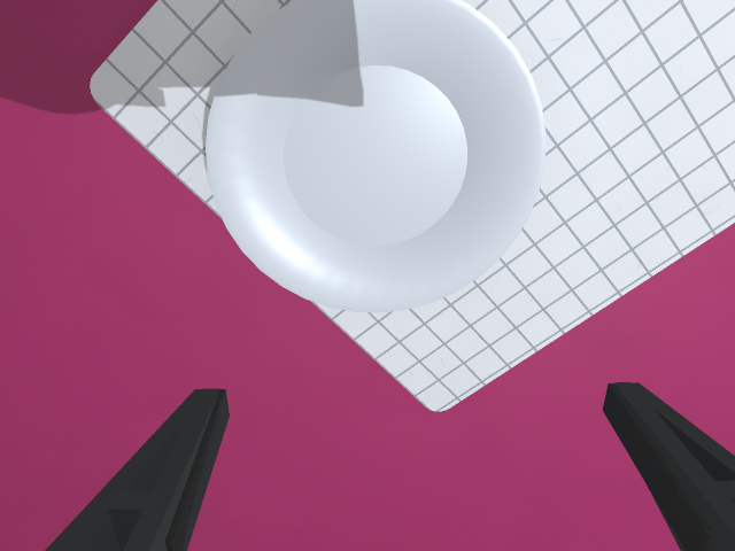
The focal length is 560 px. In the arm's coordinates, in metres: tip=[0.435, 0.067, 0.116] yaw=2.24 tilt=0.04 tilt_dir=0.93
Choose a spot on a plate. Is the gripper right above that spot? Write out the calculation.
Plate: at (376, 149)
Spot straight below the gripper: (378, 143)
Offset right in the picture ≈ -0.002 m
Offset up in the picture ≈ -0.004 m
Picture right, in the arm's axes = (cos(yaw), sin(yaw)) = (cos(2.24), sin(2.24)) = (-0.620, 0.784)
Picture up, in the arm's axes = (-sin(yaw), cos(yaw)) = (-0.784, -0.620)
Move = offset right × picture right + offset up × picture up = -0.002 × (-0.620, 0.784) + (-0.004) × (-0.784, -0.620) = (0.004, 0.001) m
New position = tip + move = (0.435, 0.067) + (0.004, 0.001) = (0.439, 0.068) m
Distance to move = √(0.004² + 0.001²) = 0.004 m
Lined up (within 0.02 m)? 0.004 < 0.02, so yes
